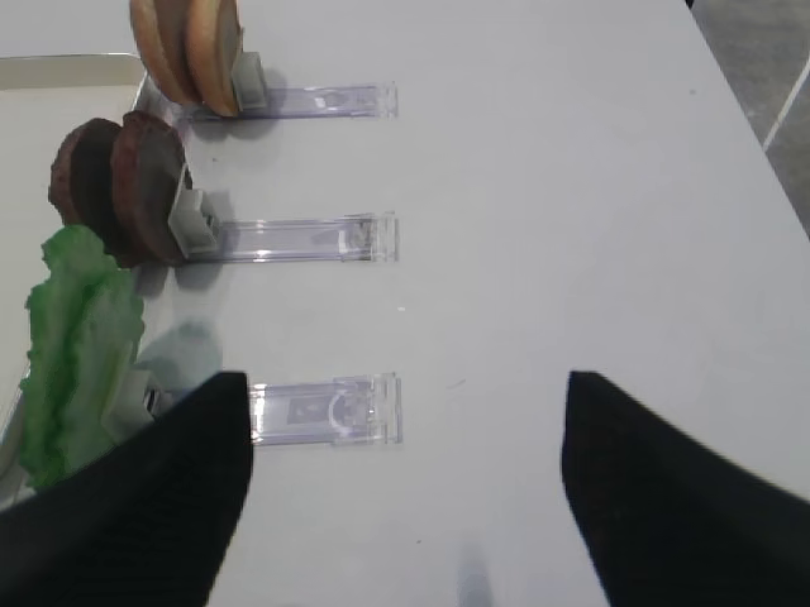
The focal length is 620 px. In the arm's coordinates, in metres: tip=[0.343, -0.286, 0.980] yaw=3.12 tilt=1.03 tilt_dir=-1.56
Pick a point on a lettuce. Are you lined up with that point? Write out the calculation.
Lettuce: at (82, 349)
Going straight down, the gripper lands at: (423, 599)
Offset right in the picture ≈ -0.126 m
Offset up in the picture ≈ 0.068 m
Picture right, in the arm's axes = (cos(yaw), sin(yaw)) = (cos(3.12), sin(3.12)) = (-1.000, 0.022)
Picture up, in the arm's axes = (-sin(yaw), cos(yaw)) = (-0.022, -1.000)
Move = offset right * picture right + offset up * picture up = -0.126 * (-1.000, 0.022) + 0.068 * (-0.022, -1.000) = (0.125, -0.071) m
New position = tip + move = (0.343, -0.286) + (0.125, -0.071) = (0.468, -0.357) m
Length of the move = sqrt(0.125^2 + (-0.071)^2) = 0.144 m
Lined up (within 0.02 m)? 0.144 >= 0.02, so no
